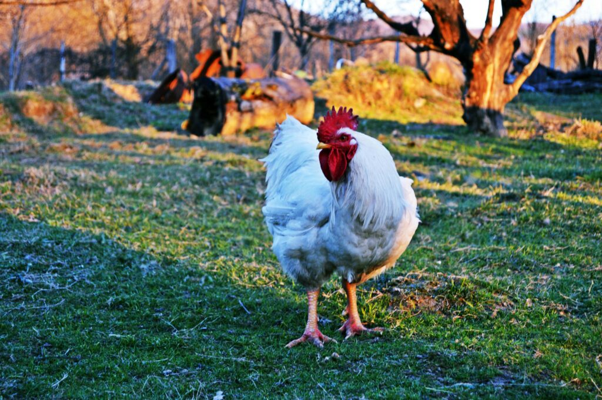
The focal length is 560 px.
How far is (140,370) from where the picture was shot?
11.8 feet

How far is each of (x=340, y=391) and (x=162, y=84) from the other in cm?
1530

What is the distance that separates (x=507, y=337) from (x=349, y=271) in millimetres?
1258

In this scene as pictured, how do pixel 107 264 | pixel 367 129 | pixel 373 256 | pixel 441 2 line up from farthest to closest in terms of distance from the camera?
1. pixel 367 129
2. pixel 441 2
3. pixel 107 264
4. pixel 373 256

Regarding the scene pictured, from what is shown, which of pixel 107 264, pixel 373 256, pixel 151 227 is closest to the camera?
pixel 373 256

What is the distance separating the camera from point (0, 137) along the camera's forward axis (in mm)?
11547

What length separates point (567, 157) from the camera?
9.53 m

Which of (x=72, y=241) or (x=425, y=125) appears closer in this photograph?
(x=72, y=241)

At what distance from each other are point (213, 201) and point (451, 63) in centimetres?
1275

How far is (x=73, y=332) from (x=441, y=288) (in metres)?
2.95

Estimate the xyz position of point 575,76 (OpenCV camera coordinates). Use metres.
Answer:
(8.84, -3.97, 17.94)

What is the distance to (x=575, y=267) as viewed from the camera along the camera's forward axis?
17.3 feet

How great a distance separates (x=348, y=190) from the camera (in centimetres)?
362

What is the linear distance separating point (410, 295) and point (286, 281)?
4.15ft

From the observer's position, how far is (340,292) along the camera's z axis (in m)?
5.14

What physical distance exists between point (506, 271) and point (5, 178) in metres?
6.63

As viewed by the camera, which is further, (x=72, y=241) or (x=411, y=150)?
(x=411, y=150)

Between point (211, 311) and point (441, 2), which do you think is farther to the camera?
point (441, 2)

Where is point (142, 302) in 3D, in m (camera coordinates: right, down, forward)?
(-1.36, 0.88, 4.80)

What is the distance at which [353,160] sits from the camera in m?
3.65

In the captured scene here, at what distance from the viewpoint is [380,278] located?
5270mm

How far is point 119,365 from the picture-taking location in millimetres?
3691

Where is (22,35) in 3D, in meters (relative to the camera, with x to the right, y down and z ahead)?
(-11.48, -6.77, 22.95)
